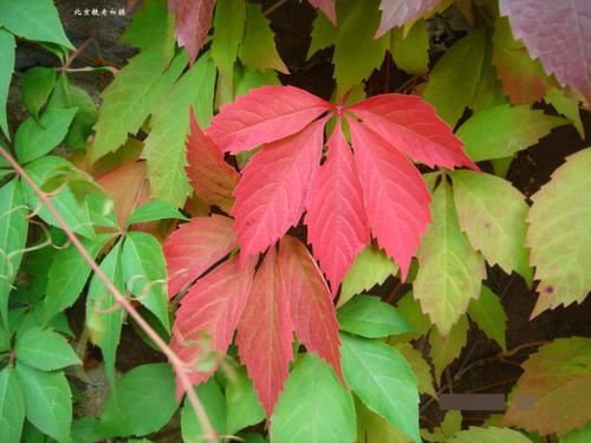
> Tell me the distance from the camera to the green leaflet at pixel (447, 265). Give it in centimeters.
49.1 cm
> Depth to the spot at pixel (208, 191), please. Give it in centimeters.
48.5 cm
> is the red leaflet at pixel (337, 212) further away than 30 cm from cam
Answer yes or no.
yes
